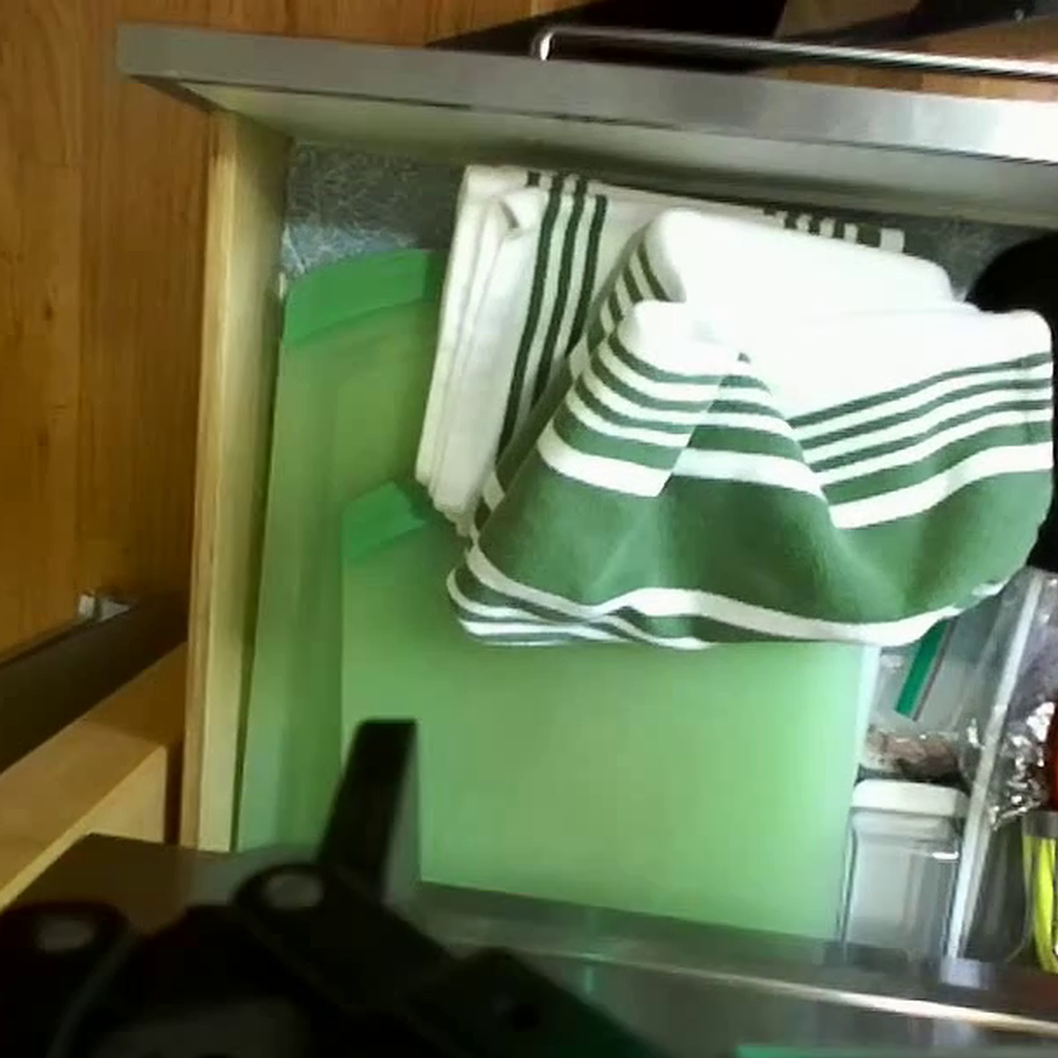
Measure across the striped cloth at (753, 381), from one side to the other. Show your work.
True span ≈ 19.7 cm
Opposite edges: (747, 640), (758, 222)
Span in pixels = √((758 − 747)² + (640 − 222)²) = 418 px
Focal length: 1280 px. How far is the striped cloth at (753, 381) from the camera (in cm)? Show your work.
Distance from the camera = focal length × true span ÷ span in pixels = 1280 × 19.7 ÷ 418 = 60.3 cm
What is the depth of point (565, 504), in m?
0.53
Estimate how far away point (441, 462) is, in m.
0.62
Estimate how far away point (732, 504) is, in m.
0.58
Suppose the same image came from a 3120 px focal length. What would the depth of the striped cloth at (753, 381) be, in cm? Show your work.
Distance from the camera = focal length × true span ÷ span in pixels = 3120 × 19.7 ÷ 418 = 147.0 cm
